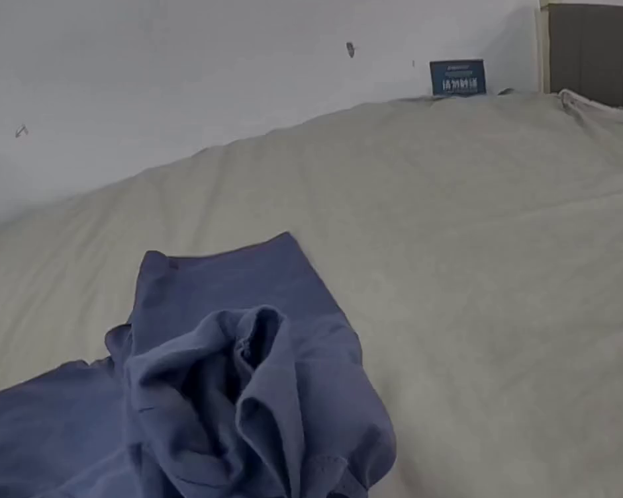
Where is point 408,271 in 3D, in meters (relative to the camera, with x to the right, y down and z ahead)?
(0.084, 0.018, 0.320)

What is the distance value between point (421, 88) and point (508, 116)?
383 mm

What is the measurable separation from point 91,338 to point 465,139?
0.625 meters

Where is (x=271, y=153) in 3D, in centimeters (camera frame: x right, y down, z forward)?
(-7.7, -19.3, 74.1)

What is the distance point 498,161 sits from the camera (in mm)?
505

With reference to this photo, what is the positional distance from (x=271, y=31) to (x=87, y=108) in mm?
548

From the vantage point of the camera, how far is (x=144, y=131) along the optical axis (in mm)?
1000

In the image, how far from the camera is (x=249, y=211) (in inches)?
19.36

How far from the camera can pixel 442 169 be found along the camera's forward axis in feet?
1.648

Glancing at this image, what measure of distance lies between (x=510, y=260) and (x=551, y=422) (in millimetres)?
163

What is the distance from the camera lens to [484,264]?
0.310 meters

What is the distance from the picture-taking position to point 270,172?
2.044 ft

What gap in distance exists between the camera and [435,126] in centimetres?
70.1

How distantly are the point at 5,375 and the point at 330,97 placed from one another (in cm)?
99.1

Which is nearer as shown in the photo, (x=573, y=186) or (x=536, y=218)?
(x=536, y=218)

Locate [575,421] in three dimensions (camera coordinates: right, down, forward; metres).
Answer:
(0.160, 0.093, 0.171)

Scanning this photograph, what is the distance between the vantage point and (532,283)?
27.9 cm

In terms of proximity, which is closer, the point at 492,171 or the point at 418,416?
the point at 418,416

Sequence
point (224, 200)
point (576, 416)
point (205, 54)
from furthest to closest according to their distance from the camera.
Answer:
point (205, 54) > point (224, 200) > point (576, 416)

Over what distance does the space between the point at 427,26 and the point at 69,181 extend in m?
1.140

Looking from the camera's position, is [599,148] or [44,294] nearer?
[44,294]

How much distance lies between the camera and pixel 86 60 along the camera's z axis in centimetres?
87.3

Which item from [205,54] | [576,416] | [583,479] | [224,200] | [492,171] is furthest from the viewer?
[205,54]
